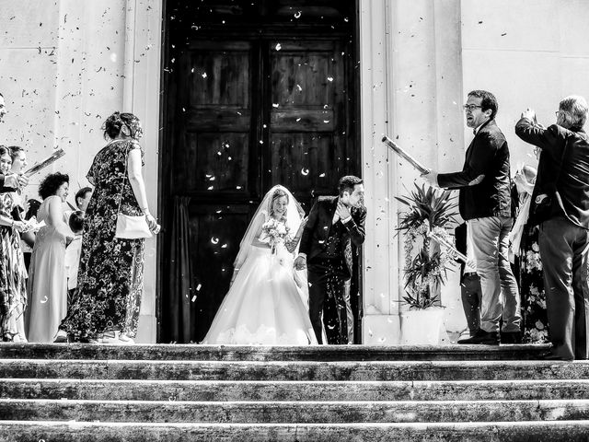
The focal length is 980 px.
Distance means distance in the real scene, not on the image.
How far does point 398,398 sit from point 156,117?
21.3 feet

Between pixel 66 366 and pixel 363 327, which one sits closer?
pixel 66 366

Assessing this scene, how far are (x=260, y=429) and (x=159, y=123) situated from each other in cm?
698

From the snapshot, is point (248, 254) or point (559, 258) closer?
point (559, 258)

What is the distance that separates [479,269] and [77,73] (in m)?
6.09

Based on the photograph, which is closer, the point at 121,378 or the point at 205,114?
the point at 121,378

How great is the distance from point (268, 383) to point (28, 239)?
15.7 feet

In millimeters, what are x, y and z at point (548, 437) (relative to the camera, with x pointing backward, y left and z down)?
(-5609, -1453, 1242)

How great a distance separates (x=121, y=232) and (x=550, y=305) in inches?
135

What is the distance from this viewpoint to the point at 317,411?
230 inches

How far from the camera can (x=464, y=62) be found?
1159cm

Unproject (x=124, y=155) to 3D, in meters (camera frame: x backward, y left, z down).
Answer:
(-8.16, 1.42, -0.55)

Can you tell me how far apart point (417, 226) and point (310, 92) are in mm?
2895

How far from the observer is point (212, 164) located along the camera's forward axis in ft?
40.7

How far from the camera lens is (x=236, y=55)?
1260cm

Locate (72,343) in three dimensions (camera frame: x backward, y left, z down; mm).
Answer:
(-7480, 1699, 932)

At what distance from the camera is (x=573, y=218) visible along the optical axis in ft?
22.9

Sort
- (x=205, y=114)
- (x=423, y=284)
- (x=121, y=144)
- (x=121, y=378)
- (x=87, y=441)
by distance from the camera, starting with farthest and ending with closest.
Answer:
1. (x=205, y=114)
2. (x=423, y=284)
3. (x=121, y=144)
4. (x=121, y=378)
5. (x=87, y=441)

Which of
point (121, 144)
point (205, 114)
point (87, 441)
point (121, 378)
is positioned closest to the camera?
point (87, 441)

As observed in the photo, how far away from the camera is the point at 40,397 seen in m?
6.16

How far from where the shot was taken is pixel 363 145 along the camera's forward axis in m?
11.9

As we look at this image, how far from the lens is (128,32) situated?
1184 cm

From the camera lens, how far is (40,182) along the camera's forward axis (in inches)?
429
